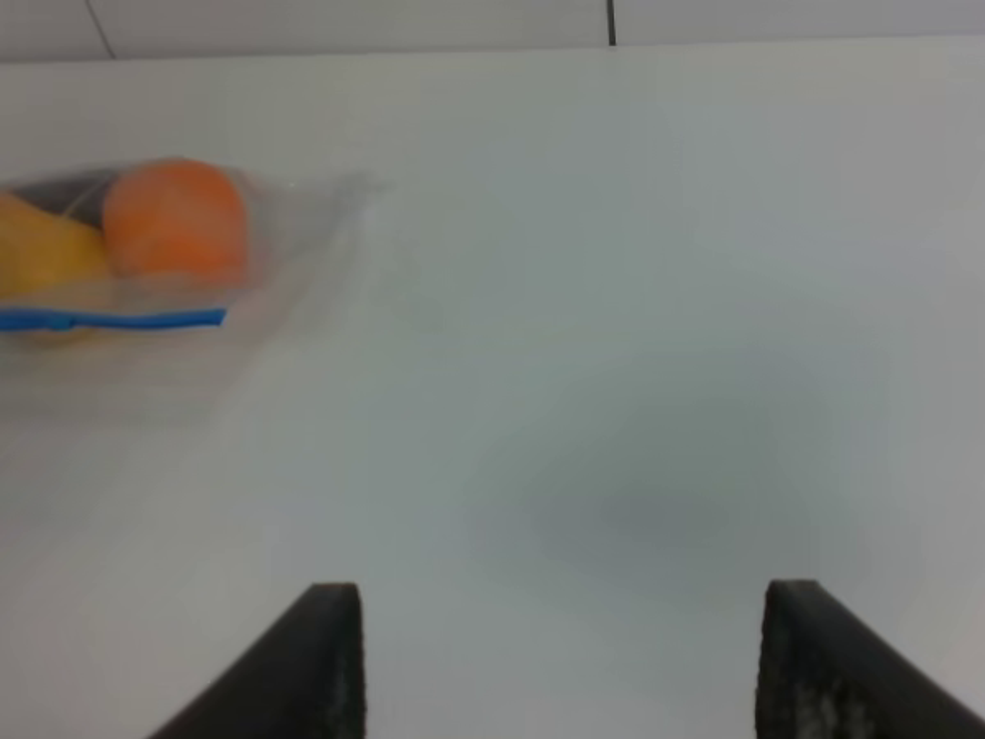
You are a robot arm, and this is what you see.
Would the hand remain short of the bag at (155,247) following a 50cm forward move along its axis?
No.
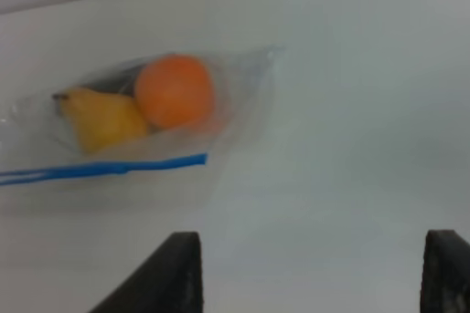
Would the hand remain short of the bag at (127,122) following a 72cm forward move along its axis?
No.
